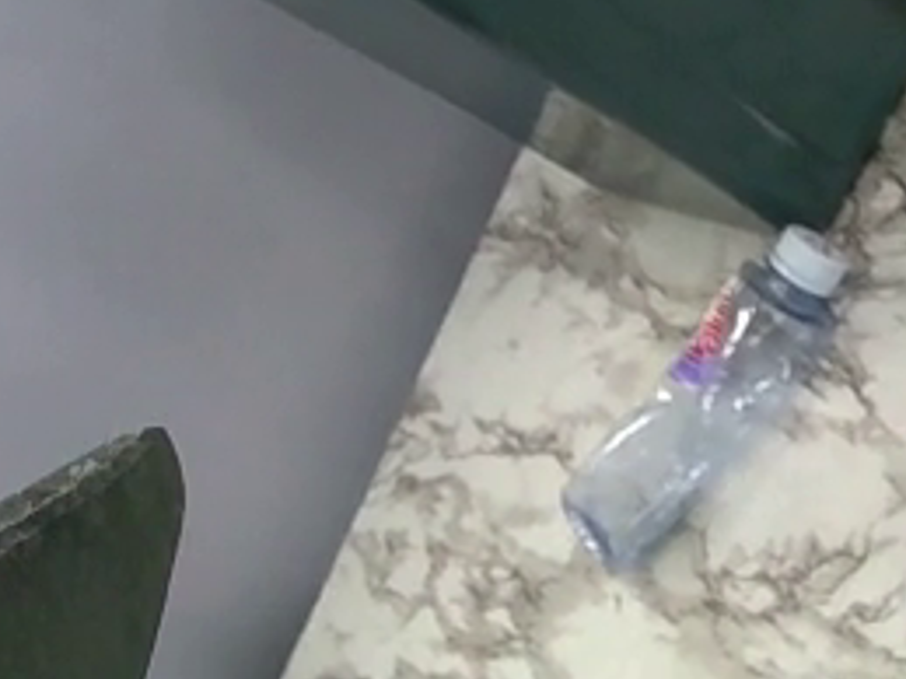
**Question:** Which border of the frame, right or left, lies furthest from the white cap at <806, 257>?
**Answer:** left

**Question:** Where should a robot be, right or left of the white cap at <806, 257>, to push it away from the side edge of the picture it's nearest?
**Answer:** right

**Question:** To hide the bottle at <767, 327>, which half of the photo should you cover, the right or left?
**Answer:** right

